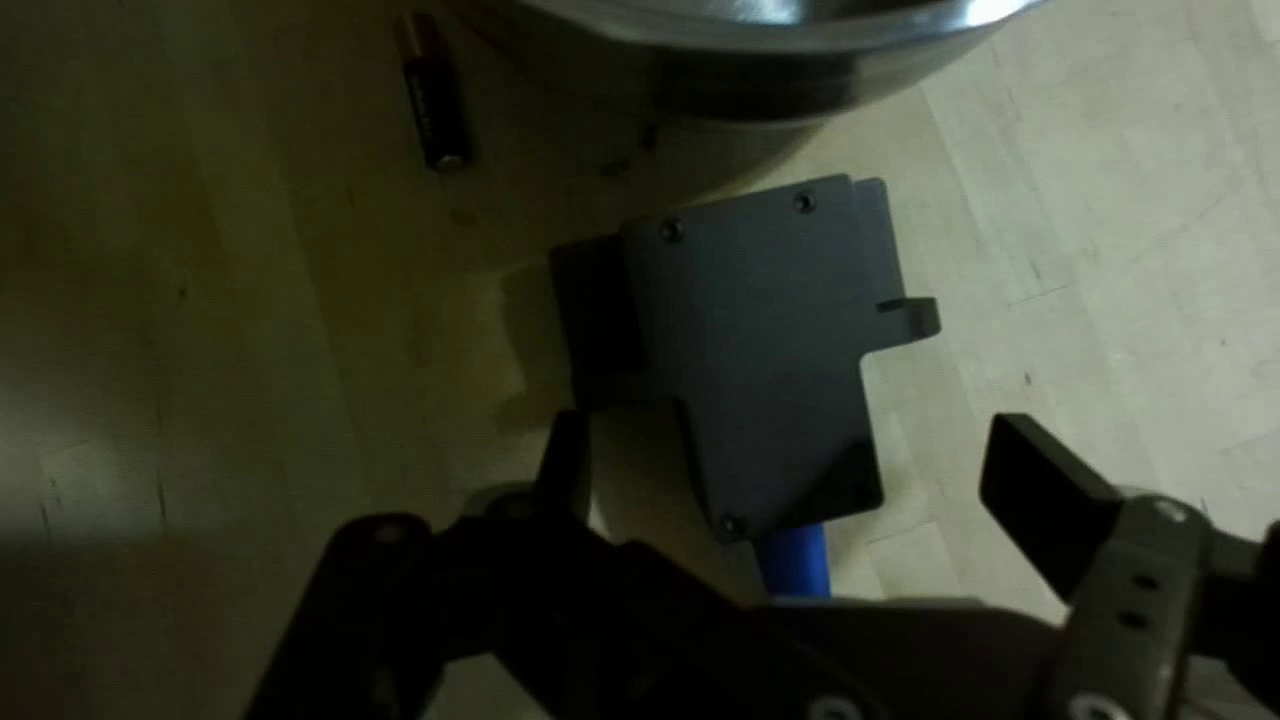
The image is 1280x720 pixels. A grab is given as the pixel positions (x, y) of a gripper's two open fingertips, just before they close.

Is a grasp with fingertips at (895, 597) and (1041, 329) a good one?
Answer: No

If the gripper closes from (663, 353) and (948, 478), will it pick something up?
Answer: No

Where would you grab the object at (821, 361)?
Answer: [[639, 444], [797, 177]]

